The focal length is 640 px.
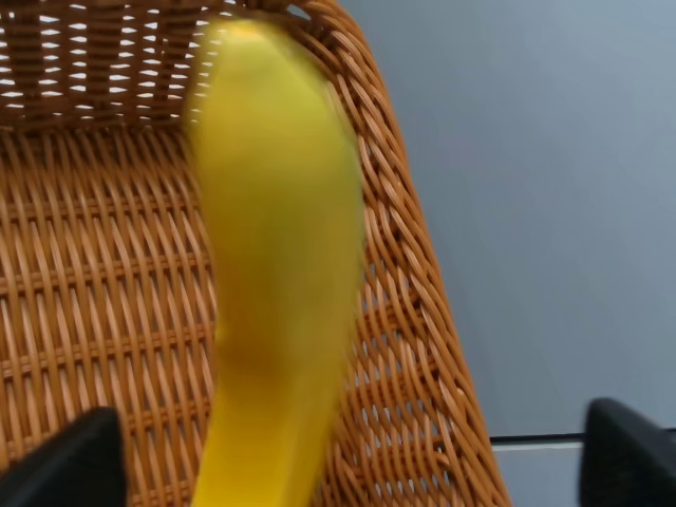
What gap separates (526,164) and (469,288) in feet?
0.311

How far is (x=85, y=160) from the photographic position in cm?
26.2

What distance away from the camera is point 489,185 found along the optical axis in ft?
1.305

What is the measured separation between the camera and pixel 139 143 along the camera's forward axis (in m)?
0.273

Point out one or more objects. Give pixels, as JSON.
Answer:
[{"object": "banana", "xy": [280, 296]}]

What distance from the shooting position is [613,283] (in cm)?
37.3

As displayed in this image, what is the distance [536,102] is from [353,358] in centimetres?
20.9

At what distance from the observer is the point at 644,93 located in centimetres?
37.1

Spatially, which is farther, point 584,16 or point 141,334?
point 584,16

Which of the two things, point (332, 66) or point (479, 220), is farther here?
point (479, 220)

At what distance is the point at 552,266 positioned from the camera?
15.26 inches

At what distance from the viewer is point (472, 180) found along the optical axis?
1.323 feet

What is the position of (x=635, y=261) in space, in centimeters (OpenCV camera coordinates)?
(16.8, 0.4, 36.9)

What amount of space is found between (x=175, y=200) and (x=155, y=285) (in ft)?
0.126

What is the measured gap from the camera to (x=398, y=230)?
238mm

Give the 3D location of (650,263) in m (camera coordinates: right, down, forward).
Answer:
(0.175, 0.005, 0.368)

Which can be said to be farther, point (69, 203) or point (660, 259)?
point (660, 259)
